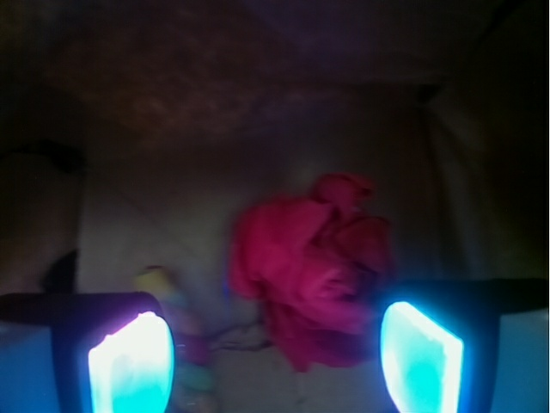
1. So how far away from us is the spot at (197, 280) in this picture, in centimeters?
It's 12 centimeters away.
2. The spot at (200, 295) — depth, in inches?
Maybe 5 inches.
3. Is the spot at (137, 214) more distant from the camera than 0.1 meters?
yep
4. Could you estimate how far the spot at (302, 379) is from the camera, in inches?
5 inches or so.
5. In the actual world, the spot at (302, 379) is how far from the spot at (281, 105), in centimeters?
approx 11 centimeters
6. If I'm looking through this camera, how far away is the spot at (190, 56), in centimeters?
Around 9 centimeters.
